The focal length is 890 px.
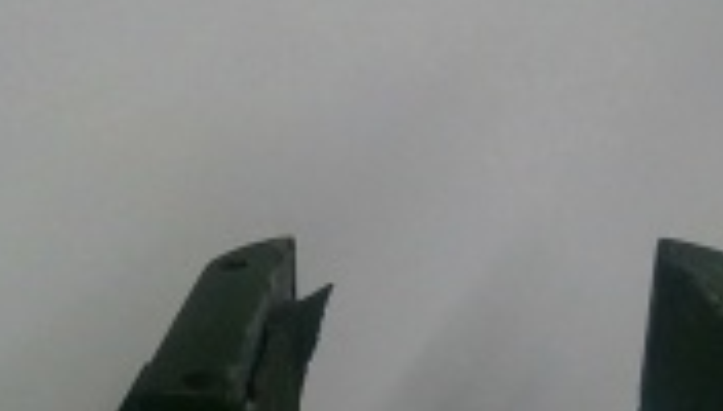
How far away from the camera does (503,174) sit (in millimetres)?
190

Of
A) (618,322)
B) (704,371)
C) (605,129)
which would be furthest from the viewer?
(605,129)

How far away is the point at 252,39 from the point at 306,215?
50 millimetres

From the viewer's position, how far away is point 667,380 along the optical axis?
0.308 ft

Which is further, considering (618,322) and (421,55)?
(421,55)

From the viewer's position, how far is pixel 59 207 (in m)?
0.183

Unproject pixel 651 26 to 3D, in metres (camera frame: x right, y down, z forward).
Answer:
(0.070, -0.043, 0.215)

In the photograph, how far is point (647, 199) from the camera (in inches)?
7.40

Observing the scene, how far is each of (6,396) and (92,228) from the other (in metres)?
0.037

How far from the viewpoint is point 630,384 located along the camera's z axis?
0.165 meters

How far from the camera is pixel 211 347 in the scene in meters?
0.080

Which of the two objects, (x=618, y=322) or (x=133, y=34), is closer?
(x=618, y=322)

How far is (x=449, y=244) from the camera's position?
180mm

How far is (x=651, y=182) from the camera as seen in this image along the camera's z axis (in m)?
0.190

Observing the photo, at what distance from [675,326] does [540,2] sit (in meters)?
0.140

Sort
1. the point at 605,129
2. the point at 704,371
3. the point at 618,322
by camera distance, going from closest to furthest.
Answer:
1. the point at 704,371
2. the point at 618,322
3. the point at 605,129

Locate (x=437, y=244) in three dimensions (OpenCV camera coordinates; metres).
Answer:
(0.016, 0.008, 0.180)

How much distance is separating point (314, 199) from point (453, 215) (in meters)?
0.029

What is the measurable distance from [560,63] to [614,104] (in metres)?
0.016

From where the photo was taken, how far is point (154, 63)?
20.4 centimetres

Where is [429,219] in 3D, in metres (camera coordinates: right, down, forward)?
(0.014, 0.003, 0.183)

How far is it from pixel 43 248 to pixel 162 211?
0.078ft
